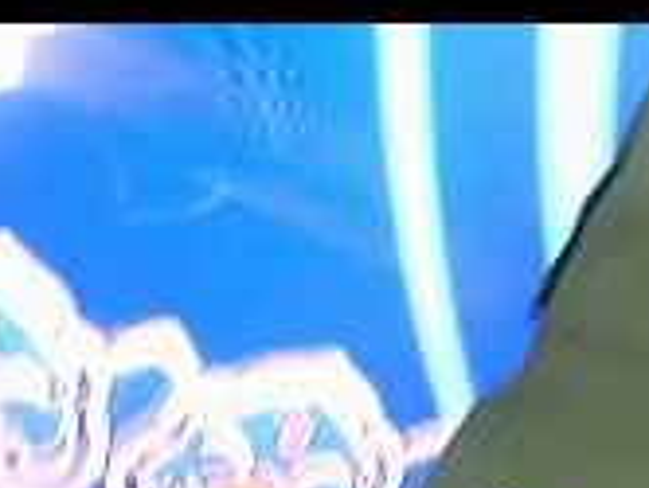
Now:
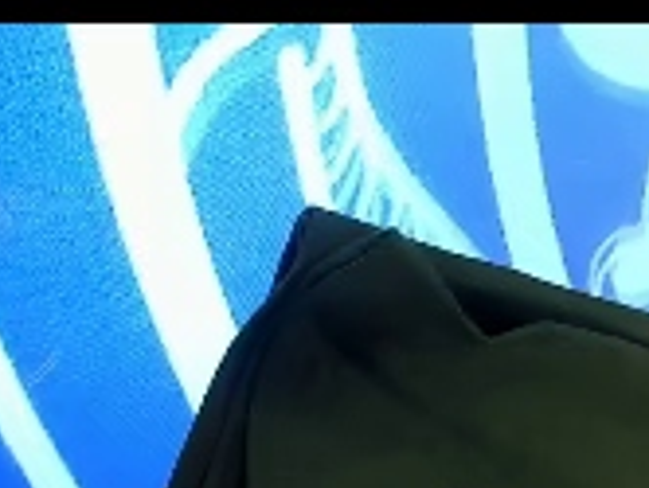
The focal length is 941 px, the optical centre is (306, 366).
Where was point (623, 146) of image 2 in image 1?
out of view
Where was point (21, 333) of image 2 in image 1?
[448, 116]
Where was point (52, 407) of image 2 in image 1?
[449, 190]
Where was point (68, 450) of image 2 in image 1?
[448, 232]
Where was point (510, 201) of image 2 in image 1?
out of view
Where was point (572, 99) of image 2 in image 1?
out of view
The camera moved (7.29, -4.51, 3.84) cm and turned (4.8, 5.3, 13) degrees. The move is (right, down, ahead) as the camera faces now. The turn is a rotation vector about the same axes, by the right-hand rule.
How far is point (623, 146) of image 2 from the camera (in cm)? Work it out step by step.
In image 1: out of view, so can't triangulate
Depth ≈ 28.1 cm
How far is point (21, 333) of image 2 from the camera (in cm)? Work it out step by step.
In image 1: (448, 116)
Lens distortion: small
With the camera's turn undone = (448, 116) rotated by (-4.8, -5.3, -13) degrees = (309, 185)
Shift in x = 309 − 21 = 288 px
Pixels from centre = 309 − 306 = 3 px
Depth = (focal length × move right − pixels from centre × move ahead) / shift = (941 × 7.29 − 3 × 3.84) / 288 = (6859.89 − 11.52) / 288 = 6848.37 / 288 = 23.8 cm
